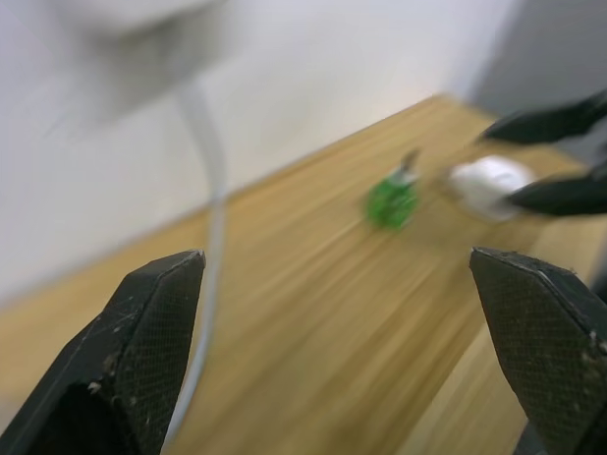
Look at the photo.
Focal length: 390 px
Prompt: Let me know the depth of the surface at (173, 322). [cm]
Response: Roughly 8.0 cm.

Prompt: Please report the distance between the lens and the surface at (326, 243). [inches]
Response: Roughly 13.6 in.

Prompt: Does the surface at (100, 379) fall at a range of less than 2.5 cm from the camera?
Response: No.

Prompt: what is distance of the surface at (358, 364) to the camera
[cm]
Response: Roughly 27.7 cm.

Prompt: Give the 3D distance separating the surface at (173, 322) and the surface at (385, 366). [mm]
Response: Roughly 231 mm.

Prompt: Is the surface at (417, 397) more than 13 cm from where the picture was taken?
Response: Yes.

